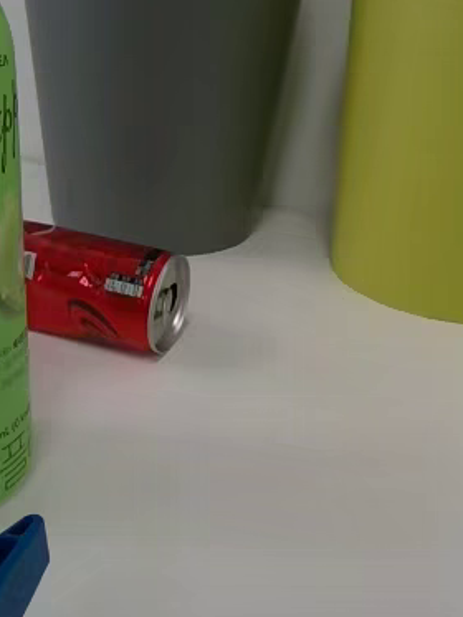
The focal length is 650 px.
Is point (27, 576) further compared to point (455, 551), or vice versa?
point (455, 551)

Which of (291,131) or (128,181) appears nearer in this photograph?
(128,181)

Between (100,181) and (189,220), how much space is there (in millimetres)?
65

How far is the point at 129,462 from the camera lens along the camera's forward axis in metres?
0.264

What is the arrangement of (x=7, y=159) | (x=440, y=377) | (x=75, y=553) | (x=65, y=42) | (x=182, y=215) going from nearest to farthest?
(x=7, y=159)
(x=75, y=553)
(x=440, y=377)
(x=65, y=42)
(x=182, y=215)

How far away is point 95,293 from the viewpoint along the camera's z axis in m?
0.319

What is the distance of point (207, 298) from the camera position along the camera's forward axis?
16.31 inches

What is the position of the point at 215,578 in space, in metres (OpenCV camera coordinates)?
(-0.005, 0.090, 0.214)

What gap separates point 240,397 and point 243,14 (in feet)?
0.785

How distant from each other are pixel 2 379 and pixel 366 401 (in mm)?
180

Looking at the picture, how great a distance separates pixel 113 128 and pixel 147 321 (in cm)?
16.7

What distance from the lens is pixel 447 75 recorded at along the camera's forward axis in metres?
0.356

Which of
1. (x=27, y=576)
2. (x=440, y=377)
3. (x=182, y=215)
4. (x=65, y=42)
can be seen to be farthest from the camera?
(x=182, y=215)

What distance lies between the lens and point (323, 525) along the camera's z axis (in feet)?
0.789

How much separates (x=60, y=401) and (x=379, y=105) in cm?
25.3

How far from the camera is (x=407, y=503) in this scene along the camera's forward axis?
255 millimetres

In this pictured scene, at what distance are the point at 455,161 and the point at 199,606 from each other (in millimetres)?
286

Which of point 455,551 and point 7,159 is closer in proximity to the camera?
point 7,159

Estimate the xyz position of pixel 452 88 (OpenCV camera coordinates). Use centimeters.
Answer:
(12.3, -12.3, 35.7)

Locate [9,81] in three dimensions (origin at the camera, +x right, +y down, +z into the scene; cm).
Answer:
(-6.1, -6.2, 18.6)

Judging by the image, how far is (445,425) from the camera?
30.9 cm

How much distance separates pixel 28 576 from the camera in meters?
0.138

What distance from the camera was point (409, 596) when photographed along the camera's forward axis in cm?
21.3
